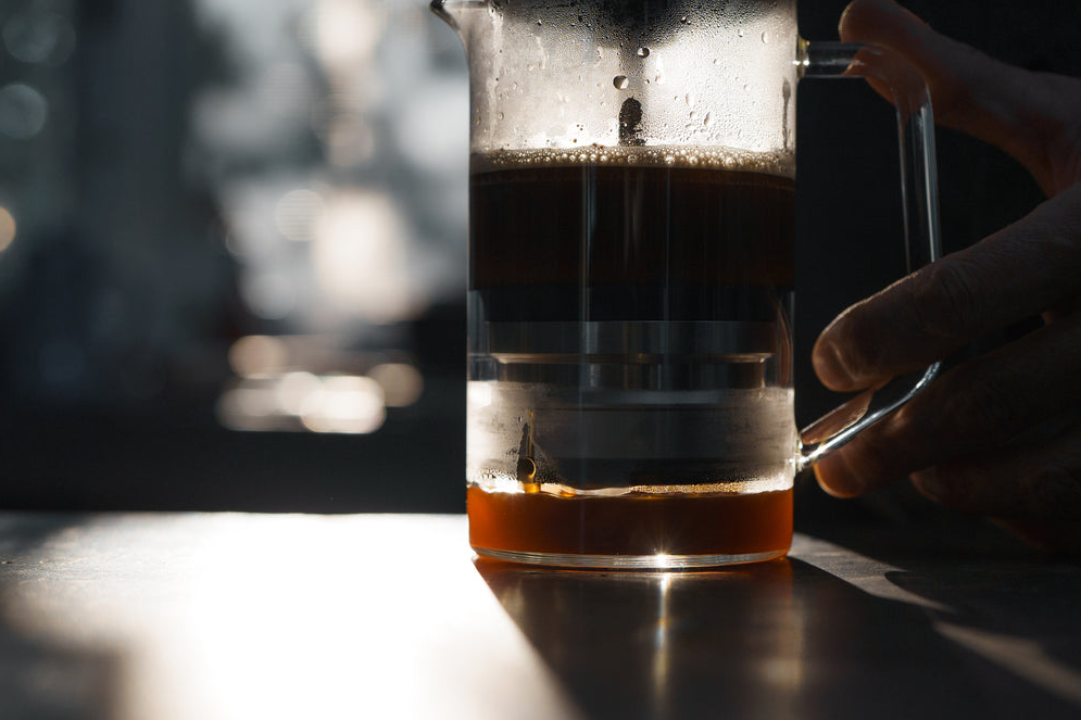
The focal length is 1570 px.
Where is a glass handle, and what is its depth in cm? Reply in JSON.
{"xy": [910, 213], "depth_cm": 46.7}
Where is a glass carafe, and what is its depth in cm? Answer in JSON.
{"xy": [643, 248], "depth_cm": 41.6}
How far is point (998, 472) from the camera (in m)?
0.47
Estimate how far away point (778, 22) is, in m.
0.45
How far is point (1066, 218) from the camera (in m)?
0.44
